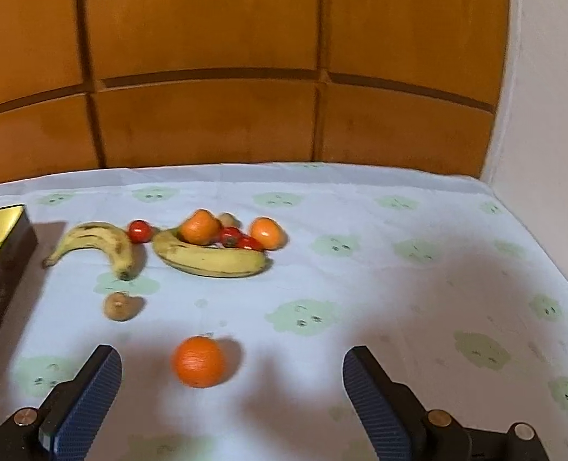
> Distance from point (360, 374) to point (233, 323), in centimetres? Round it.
Around 20 cm.
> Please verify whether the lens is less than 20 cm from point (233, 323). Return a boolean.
false
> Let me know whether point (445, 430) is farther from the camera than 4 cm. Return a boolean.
true
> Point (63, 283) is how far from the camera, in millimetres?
295 mm, roughly.
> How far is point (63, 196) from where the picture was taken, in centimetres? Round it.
The camera is 44 cm from point (63, 196).
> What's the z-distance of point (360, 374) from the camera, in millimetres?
Roughly 101 mm from the viewpoint.
